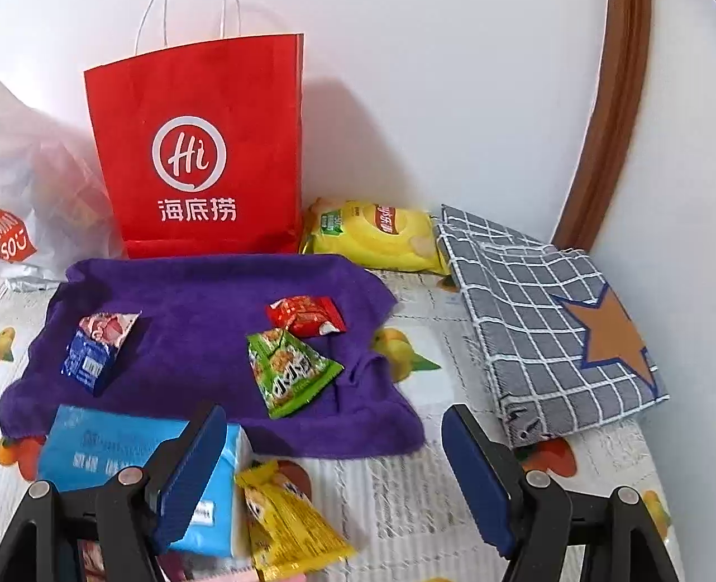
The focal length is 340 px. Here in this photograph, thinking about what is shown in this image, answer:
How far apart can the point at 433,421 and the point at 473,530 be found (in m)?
0.101

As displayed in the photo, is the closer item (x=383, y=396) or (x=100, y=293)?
(x=383, y=396)

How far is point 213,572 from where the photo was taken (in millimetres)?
156

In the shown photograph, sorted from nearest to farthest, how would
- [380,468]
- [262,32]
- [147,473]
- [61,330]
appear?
1. [147,473]
2. [380,468]
3. [61,330]
4. [262,32]

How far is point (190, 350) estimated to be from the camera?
0.297 metres

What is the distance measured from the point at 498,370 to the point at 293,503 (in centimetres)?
20.5

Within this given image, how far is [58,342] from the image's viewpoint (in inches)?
9.94

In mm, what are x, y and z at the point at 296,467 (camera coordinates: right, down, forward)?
(-45, 132, 230)

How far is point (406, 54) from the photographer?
1.192 feet

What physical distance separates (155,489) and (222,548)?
124 millimetres

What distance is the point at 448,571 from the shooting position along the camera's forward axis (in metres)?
0.175

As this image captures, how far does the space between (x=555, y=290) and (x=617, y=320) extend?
102 millimetres

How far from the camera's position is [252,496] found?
0.526 feet

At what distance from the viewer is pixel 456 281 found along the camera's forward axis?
366mm

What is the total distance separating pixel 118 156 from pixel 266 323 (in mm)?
247

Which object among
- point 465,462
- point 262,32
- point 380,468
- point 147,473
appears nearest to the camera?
point 147,473

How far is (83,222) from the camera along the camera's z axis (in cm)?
31.9

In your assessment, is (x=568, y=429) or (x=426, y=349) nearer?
(x=568, y=429)

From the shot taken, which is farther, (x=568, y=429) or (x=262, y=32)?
(x=262, y=32)

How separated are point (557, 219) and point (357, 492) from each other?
0.555 metres

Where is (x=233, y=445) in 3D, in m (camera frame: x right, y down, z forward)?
(-0.075, 0.093, 0.184)

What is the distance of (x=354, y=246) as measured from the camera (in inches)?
15.84

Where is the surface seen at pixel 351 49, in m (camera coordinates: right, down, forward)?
(-0.002, -0.304, 0.354)
